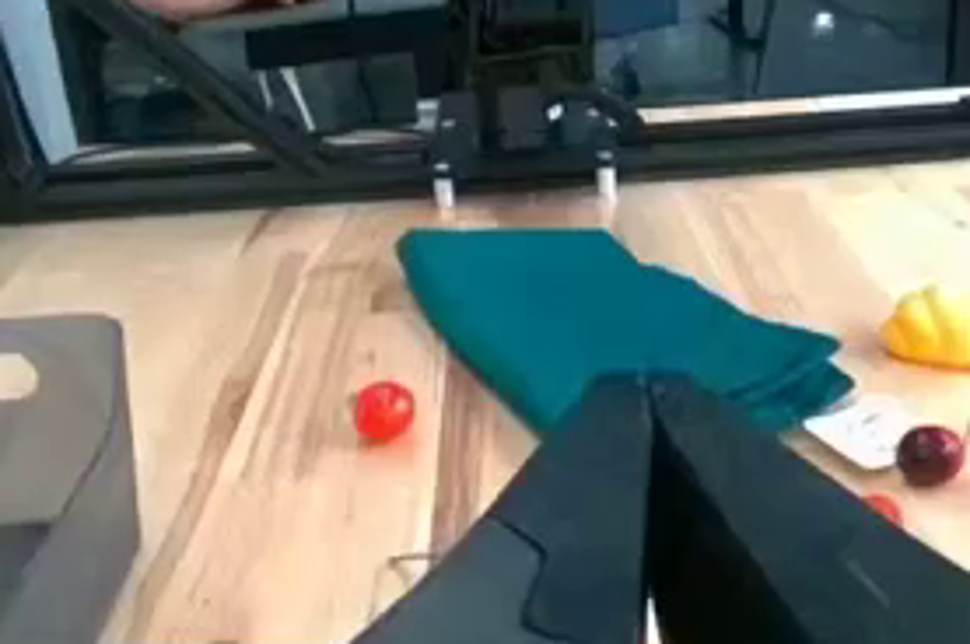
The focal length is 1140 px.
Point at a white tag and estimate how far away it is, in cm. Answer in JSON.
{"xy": [863, 428], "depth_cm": 44.9}
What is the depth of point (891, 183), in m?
0.742
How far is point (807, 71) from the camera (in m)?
3.911
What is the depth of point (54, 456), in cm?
41.6
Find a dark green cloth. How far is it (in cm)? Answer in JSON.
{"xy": [551, 309], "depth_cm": 55.8}
